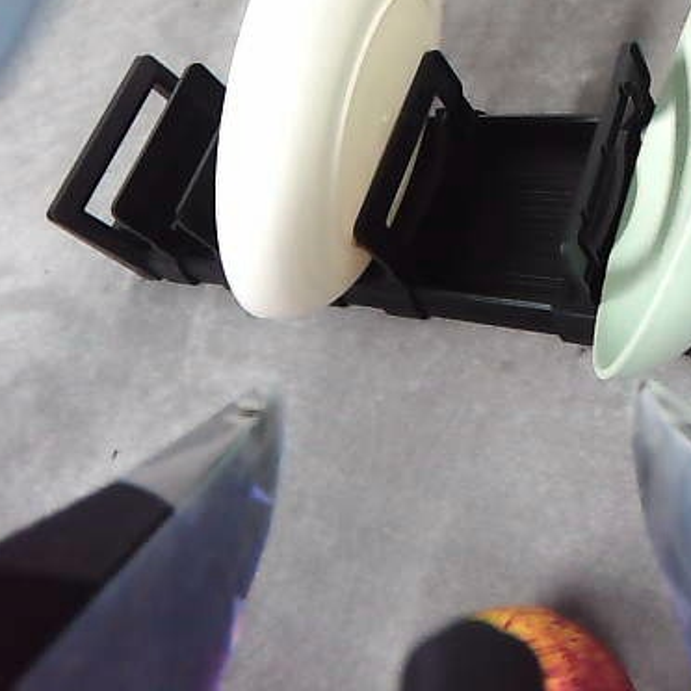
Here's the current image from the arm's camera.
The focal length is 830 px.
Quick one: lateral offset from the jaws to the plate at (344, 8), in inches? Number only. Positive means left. 1.6
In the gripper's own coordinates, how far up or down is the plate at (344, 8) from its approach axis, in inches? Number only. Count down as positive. -1.7
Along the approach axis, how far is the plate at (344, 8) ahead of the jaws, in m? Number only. 0.192
